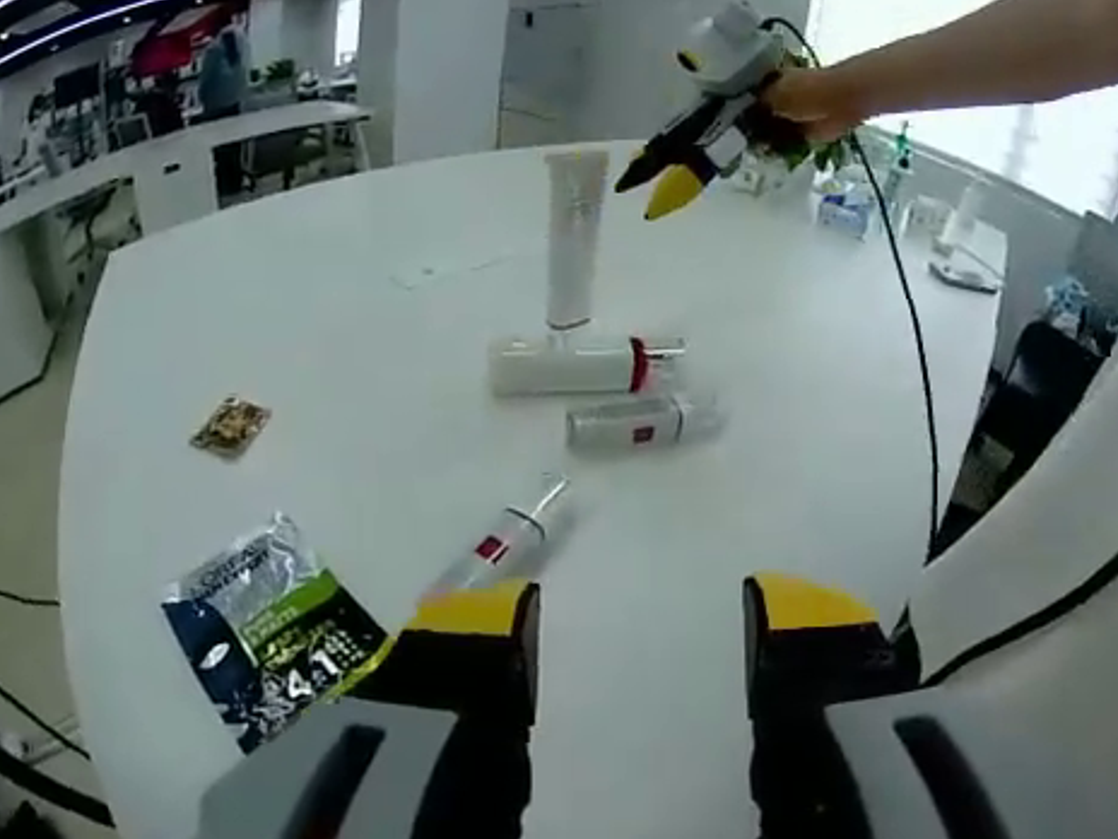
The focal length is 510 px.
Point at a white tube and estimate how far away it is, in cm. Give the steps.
Position in the image: (574, 235)
Edge pixels: (577, 150), (577, 324)
Size in the image = 324 - 150 = 174 px
Real size ~ 14.9 cm
Distance from the camera = focal length * real size / size in the image = 510 * 14.9 / 174 = 43.7 cm
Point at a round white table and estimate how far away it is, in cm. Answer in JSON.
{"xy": [321, 319], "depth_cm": 47.2}
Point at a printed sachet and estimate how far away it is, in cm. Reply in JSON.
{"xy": [278, 620], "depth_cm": 20.7}
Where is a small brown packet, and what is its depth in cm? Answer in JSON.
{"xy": [232, 427], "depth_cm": 32.2}
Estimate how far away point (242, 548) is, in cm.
23.9
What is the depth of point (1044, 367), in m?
1.02
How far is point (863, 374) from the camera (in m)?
0.51
